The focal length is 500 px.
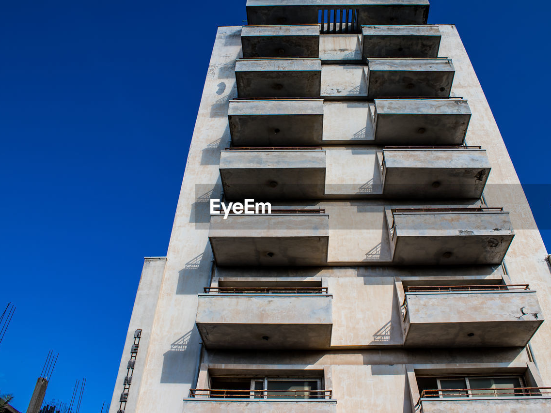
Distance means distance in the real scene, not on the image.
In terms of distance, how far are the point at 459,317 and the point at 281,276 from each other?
5.78 m

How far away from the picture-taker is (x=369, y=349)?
1474 centimetres

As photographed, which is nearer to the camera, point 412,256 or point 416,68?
point 412,256

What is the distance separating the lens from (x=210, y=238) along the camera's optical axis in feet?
52.6

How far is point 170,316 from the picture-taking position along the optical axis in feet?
52.0

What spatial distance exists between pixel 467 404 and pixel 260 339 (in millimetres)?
5786

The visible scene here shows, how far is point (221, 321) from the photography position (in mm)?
14021

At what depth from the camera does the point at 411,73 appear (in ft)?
71.9

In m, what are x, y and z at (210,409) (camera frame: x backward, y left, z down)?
(-12.45, 1.62, 5.08)

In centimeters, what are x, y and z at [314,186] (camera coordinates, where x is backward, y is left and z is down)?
(-1847, -146, -76)

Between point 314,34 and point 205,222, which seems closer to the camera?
point 205,222

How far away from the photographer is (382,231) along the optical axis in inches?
693

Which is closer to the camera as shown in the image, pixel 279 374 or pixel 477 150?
pixel 279 374

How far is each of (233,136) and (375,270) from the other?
8.30 meters

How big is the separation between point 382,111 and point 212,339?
11238mm

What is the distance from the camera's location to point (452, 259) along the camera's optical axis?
1640 centimetres

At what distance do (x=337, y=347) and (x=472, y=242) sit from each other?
551 cm

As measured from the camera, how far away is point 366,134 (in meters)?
21.0

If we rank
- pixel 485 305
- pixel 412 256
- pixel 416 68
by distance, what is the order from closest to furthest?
1. pixel 485 305
2. pixel 412 256
3. pixel 416 68

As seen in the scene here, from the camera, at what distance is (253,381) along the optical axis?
14.5m

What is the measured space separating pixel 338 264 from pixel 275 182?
3938 millimetres

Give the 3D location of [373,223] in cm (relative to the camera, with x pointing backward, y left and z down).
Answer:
(-1785, -355, 63)

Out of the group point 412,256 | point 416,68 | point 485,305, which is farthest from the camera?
point 416,68
